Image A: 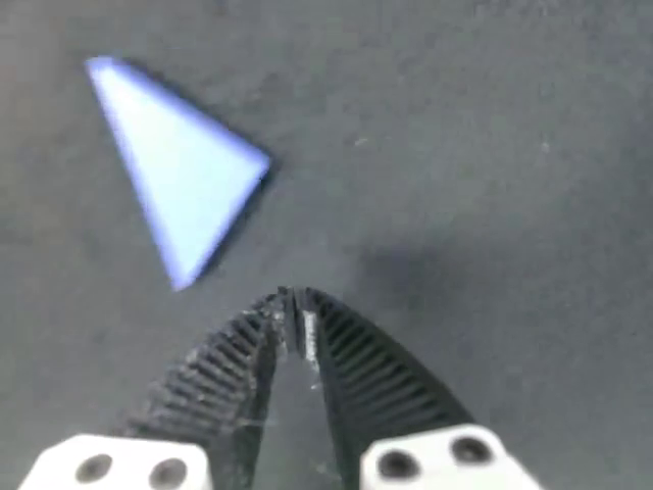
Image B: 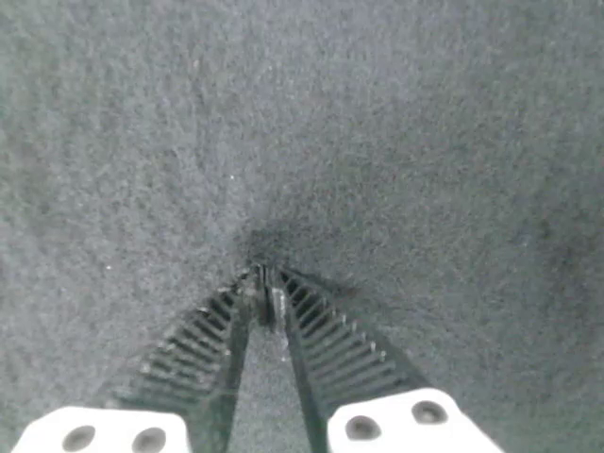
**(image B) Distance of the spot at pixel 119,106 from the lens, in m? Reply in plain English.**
0.118 metres or so.

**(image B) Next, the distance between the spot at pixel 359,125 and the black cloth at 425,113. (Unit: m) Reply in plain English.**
Somewhere around 0.019 metres.

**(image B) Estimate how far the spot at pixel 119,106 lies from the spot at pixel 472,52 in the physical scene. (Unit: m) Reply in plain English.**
~0.097 metres

